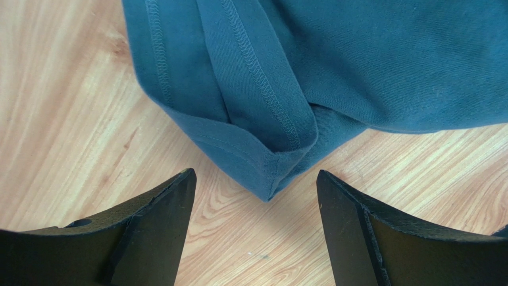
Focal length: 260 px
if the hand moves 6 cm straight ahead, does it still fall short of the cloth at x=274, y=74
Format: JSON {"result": false}
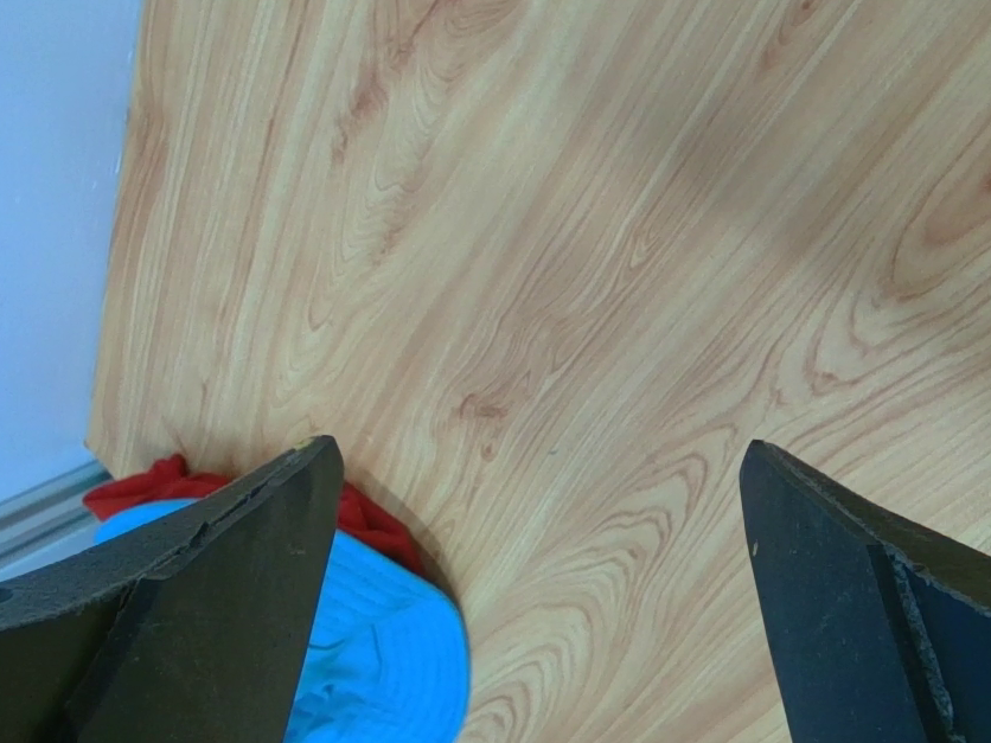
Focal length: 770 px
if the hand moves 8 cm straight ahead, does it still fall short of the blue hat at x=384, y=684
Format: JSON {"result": false}
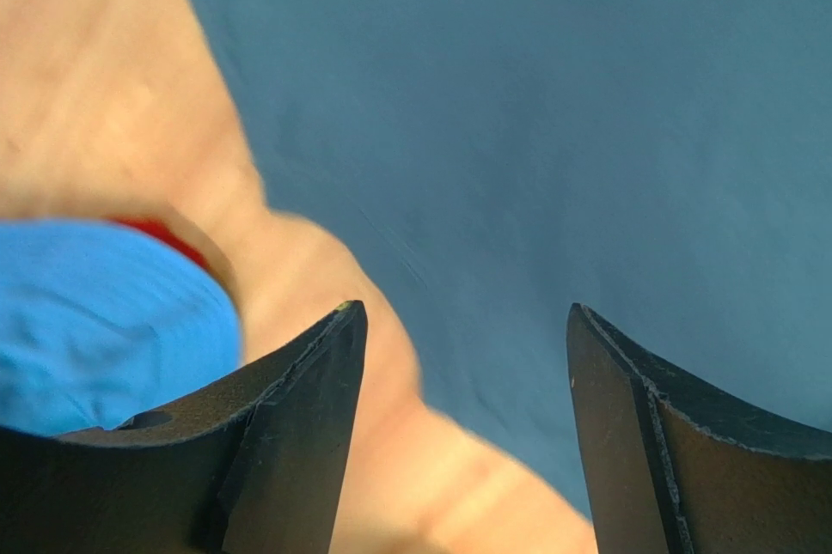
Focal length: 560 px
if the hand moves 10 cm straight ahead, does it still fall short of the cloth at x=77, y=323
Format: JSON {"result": false}
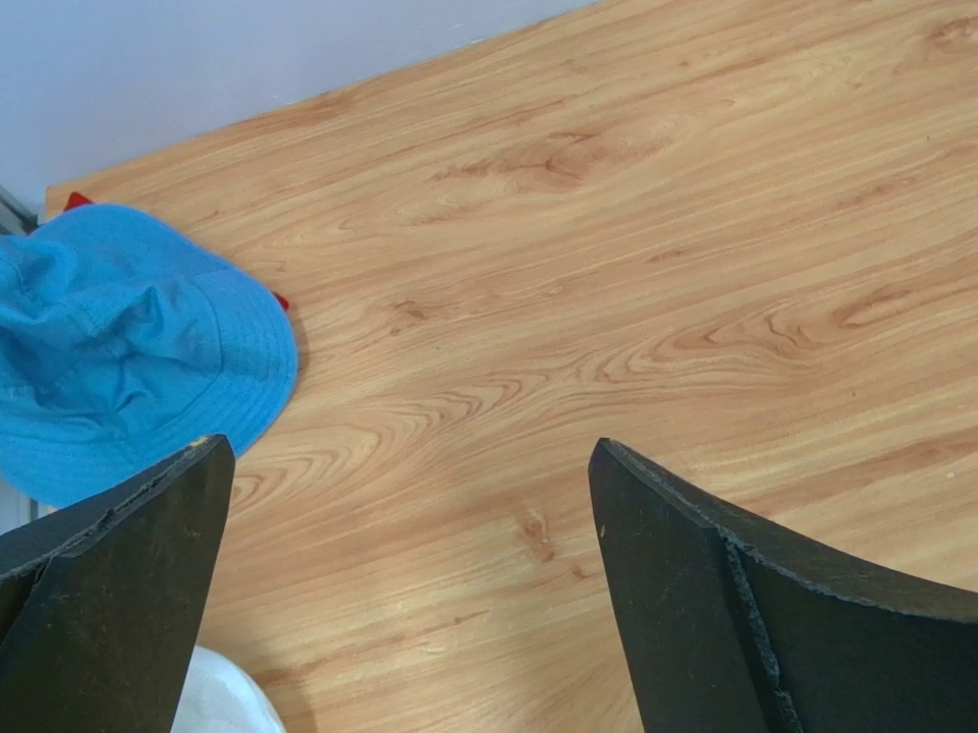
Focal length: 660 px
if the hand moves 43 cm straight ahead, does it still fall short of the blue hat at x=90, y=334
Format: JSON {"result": false}
